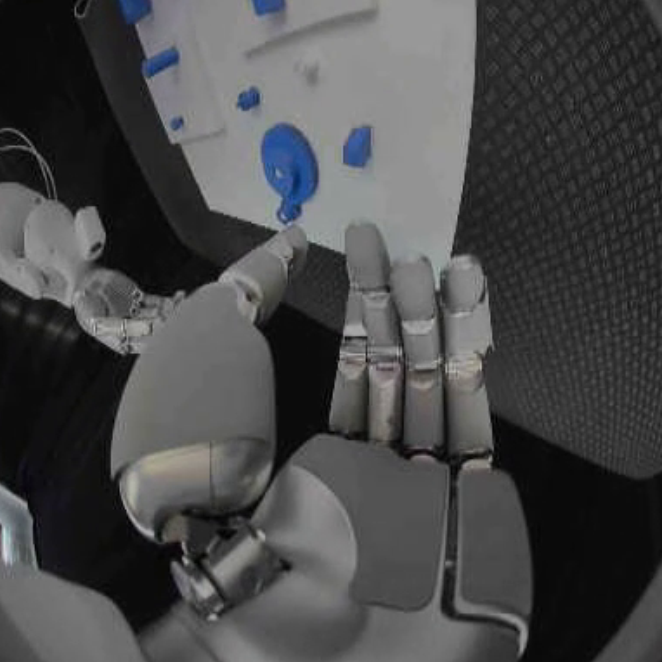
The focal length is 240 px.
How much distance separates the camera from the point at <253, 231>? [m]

0.316

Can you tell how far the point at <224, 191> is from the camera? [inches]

11.2

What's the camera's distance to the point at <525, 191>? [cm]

9.8

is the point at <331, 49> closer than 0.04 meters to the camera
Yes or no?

no

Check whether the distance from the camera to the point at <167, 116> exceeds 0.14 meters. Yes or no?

yes

